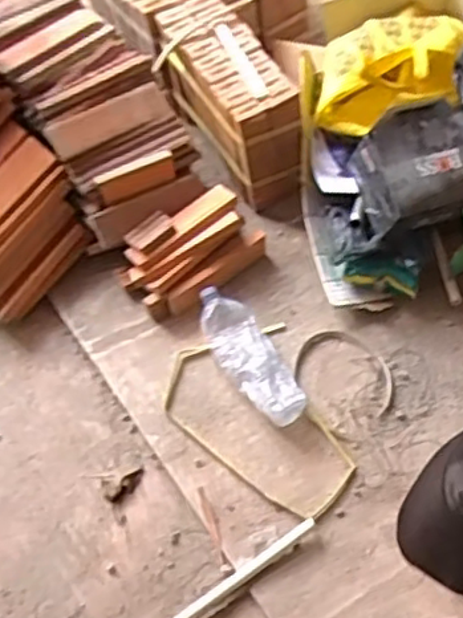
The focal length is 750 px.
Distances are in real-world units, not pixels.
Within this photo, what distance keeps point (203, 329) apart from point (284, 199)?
346mm

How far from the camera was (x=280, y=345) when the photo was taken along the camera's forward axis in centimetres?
140.3

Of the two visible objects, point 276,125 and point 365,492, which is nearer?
point 365,492

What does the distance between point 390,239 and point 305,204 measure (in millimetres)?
181

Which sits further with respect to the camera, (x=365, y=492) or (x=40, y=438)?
(x=40, y=438)

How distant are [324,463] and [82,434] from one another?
434 millimetres

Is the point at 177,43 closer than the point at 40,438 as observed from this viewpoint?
No

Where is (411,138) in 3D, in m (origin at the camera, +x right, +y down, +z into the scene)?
(0.317, -0.292, 1.321)

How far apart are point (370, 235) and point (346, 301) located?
13.1 centimetres

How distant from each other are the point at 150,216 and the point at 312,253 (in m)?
0.31

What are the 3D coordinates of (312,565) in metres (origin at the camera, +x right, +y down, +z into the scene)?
(0.132, 0.422, 1.180)

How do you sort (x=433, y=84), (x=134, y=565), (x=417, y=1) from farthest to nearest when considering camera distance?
(x=417, y=1) > (x=433, y=84) > (x=134, y=565)

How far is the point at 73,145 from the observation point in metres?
1.46

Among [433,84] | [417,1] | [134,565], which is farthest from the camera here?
[417,1]

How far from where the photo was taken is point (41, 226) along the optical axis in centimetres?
147.1

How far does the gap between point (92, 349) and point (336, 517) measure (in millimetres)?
555

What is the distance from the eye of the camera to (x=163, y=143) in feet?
4.90

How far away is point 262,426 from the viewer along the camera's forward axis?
1.33 metres

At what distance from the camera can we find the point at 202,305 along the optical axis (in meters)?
1.45

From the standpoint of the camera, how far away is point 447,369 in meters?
1.34

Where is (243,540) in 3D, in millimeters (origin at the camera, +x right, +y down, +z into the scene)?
(20, 387, 1216)

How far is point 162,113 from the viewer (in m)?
1.51

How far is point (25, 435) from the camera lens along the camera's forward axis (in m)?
1.38
